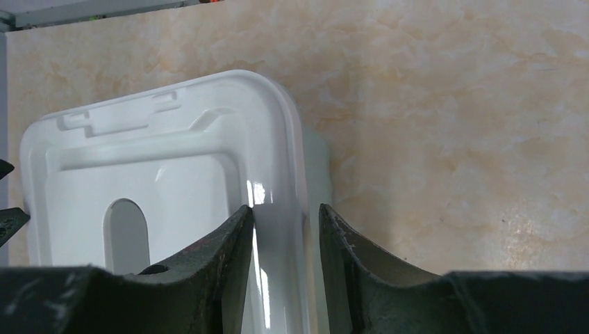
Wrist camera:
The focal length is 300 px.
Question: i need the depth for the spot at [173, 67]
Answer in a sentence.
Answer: I'd estimate 35.2 centimetres.

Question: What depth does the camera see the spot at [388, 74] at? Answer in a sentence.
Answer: It's 25.9 centimetres away.

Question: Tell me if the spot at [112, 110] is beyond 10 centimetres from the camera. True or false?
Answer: true

